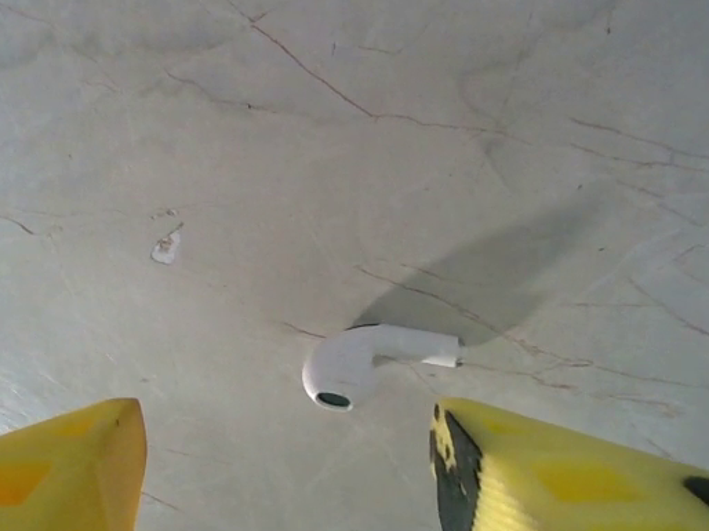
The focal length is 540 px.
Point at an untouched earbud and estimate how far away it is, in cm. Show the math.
Location: (337, 371)
Opposite edges: (305, 387), (436, 334)
Size in pixels = sqrt((436 - 305)**2 + (387 - 334)**2) = 141 px
Physical size ~ 3.0 cm
Depth = focal length * physical size / size in pixels = 540 * 3.0 / 141 = 11.5 cm
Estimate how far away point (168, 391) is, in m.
0.13
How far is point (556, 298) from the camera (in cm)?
10.5
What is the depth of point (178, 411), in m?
0.14
